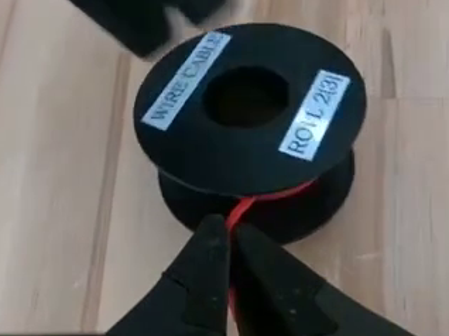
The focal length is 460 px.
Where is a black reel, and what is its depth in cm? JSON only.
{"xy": [252, 99], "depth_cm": 14.5}
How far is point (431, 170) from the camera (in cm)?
15.7
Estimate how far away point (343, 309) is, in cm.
6.5
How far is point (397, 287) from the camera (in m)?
0.151
